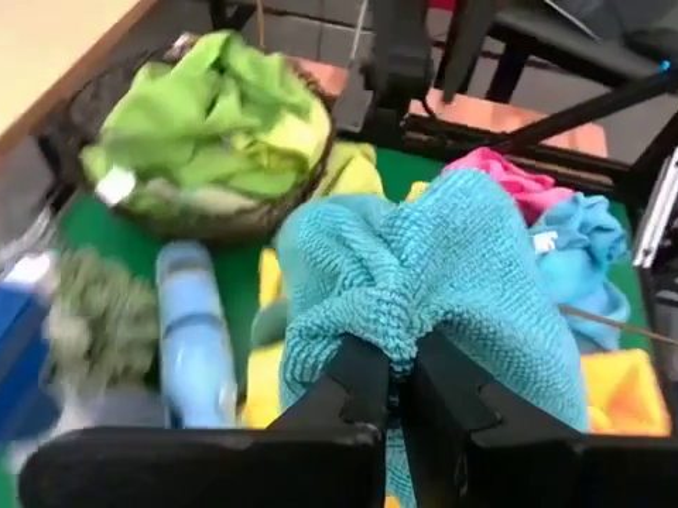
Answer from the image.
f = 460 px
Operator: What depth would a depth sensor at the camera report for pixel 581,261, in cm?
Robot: Pixel 581,261 sits about 45.0 centimetres away.
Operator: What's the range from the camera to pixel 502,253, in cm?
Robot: It's 11.6 centimetres away.
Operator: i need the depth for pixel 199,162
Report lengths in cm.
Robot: It's 45.4 centimetres away.
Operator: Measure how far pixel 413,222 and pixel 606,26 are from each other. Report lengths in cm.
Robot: 91.8 centimetres or so.
